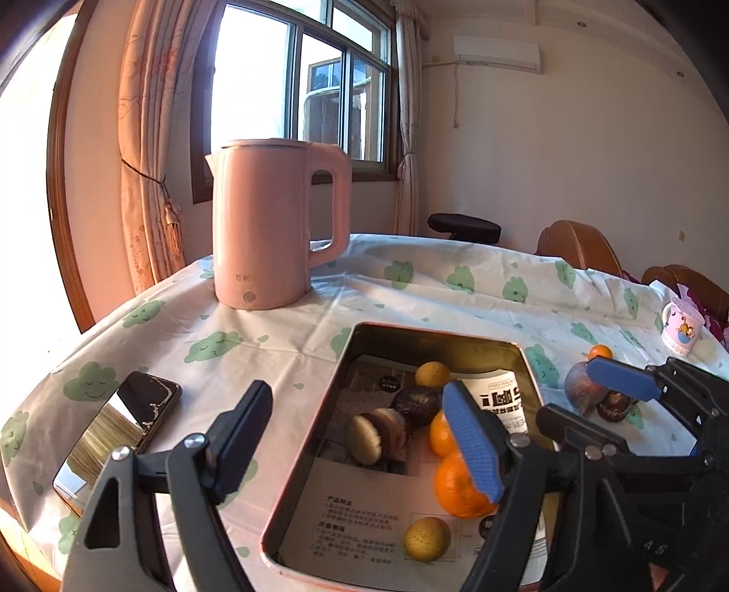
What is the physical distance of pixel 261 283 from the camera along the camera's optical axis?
330 millimetres

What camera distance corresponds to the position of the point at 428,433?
18.7 cm

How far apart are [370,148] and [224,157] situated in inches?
83.06

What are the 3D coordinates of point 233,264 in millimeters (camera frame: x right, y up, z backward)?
(-151, 58, -316)

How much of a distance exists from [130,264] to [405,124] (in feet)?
7.055

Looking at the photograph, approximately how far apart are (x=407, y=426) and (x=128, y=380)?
0.256 metres

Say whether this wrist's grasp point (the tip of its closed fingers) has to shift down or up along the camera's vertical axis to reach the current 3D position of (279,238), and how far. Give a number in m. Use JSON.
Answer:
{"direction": "up", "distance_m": 0.124}

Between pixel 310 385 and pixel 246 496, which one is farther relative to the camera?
pixel 310 385

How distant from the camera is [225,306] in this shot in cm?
34.2

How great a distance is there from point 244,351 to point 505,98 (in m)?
2.736

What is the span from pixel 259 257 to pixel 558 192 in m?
2.547

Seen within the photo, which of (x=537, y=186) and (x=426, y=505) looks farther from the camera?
(x=537, y=186)

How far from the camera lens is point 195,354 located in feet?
0.833

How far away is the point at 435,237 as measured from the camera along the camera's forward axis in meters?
2.356

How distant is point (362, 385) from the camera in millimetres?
229

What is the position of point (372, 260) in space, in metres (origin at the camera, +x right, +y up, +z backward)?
(0.025, 0.077, -0.417)

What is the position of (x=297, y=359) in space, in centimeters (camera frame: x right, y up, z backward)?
(-5.6, -4.5, -25.8)

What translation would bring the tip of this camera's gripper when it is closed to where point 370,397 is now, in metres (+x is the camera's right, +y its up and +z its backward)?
(0.012, -0.035, -0.088)

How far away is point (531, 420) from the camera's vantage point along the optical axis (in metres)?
0.158

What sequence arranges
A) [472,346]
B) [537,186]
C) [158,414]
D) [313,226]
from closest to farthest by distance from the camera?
[158,414], [472,346], [313,226], [537,186]

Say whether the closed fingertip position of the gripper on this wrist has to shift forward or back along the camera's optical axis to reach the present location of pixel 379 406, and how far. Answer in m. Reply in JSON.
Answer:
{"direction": "forward", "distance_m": 0.081}

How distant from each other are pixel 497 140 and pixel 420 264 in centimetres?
232.5

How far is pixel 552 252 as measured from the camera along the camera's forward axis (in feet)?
4.819

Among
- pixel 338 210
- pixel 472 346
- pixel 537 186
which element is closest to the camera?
pixel 472 346

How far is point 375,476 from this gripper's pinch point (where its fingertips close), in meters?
0.076

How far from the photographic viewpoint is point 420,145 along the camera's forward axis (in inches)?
83.94
